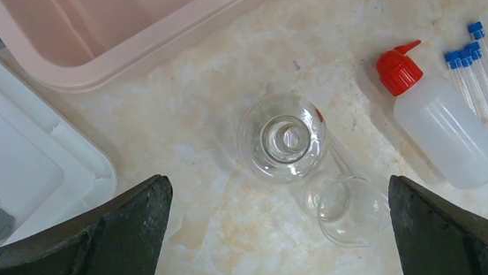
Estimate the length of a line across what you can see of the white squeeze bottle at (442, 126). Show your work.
Actual size ≈ 15.0 cm
Endpoints: (386, 53), (486, 182)
Apparent size = √((486 − 386)² + (182 − 53)²) = 163 px
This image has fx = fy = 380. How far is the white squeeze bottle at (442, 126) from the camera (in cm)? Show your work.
Depth = focal length × actual size / apparent size = 380 × 15.0 / 163 = 35.0 cm
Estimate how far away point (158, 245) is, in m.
0.134
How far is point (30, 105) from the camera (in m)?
0.327
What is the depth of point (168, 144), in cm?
35.4
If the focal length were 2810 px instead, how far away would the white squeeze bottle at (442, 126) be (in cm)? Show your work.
Depth = focal length × actual size / apparent size = 2810 × 15.0 / 163 = 258.6 cm
